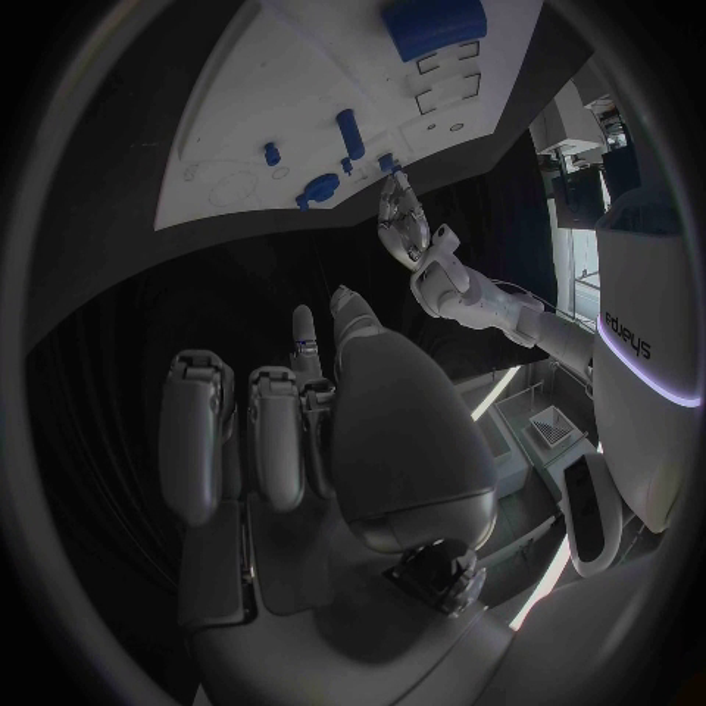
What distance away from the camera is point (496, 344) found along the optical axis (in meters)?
1.337

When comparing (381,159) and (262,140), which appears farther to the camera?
(381,159)

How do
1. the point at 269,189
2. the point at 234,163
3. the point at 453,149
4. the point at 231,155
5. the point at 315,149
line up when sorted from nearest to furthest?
the point at 231,155, the point at 234,163, the point at 315,149, the point at 269,189, the point at 453,149

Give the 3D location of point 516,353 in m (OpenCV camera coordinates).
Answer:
(1.404, 0.012, 1.288)

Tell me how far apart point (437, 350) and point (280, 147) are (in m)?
1.489

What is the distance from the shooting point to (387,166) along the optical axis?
0.836 feet

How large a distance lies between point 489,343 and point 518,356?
12.11 inches

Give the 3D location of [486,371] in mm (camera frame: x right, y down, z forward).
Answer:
(1232, 139, 1507)

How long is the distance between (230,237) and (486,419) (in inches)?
122.65

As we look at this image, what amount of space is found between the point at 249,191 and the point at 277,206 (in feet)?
0.300

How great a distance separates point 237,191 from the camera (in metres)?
0.190

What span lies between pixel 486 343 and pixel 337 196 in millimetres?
1527

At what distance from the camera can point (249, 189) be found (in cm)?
19.8

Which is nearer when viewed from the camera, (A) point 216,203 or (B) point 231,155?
(B) point 231,155

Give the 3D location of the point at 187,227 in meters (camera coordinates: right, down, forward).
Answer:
(-0.212, -0.132, 0.190)

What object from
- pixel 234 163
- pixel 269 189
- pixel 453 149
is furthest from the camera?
pixel 453 149

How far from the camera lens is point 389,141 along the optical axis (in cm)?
21.5

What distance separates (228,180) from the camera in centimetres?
15.9

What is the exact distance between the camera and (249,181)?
18.4 centimetres

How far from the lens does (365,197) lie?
45.8cm

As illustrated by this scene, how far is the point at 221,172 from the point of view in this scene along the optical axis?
141mm

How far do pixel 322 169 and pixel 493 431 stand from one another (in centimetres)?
296.6

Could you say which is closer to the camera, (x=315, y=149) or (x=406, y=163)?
(x=315, y=149)
